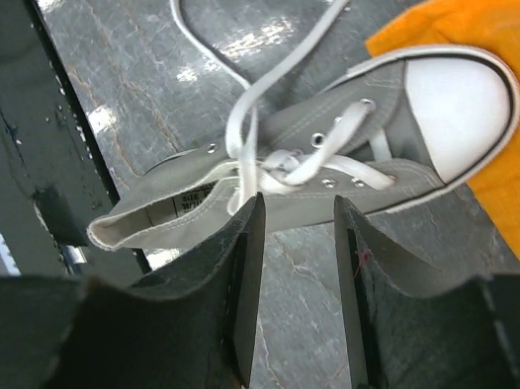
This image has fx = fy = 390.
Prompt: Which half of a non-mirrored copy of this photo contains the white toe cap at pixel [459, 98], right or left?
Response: right

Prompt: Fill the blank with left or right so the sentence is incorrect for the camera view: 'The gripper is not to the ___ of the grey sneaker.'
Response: left

